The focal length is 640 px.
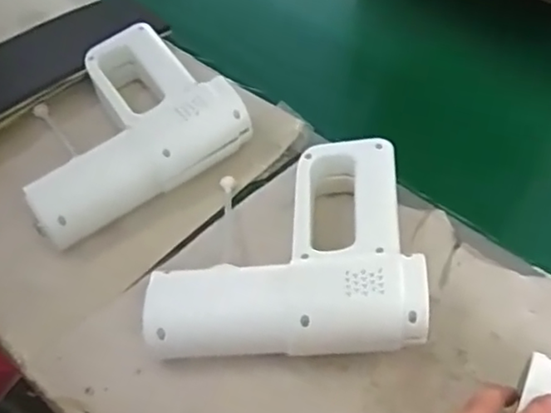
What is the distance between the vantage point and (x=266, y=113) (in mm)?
650

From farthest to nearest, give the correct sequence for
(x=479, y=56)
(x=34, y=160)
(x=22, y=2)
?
(x=479, y=56) → (x=22, y=2) → (x=34, y=160)

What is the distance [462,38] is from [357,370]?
579mm

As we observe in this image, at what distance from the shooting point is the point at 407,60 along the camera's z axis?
2.994ft

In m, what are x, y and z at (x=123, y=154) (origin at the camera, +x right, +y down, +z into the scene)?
(-0.133, -0.045, 0.558)

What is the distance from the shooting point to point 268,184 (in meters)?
0.612

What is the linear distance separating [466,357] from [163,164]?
0.990ft

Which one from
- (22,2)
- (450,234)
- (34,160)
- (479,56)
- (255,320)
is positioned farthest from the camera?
(479,56)

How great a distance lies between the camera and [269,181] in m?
0.615

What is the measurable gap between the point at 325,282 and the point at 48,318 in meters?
0.241

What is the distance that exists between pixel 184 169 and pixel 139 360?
0.179 meters

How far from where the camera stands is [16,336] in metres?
0.539

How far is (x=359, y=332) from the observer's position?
0.463m

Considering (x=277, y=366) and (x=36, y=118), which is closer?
(x=277, y=366)

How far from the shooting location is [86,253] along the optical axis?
0.575 m

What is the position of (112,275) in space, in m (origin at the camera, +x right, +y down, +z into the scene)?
(-0.142, 0.060, 0.562)

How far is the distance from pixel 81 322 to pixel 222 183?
0.177m

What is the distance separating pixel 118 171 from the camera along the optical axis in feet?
1.791

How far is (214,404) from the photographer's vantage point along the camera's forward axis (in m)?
0.472

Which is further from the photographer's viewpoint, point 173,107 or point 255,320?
point 173,107

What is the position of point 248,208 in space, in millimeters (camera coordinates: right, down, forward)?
(-25, 1, 592)

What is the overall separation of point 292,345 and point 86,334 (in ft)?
0.576
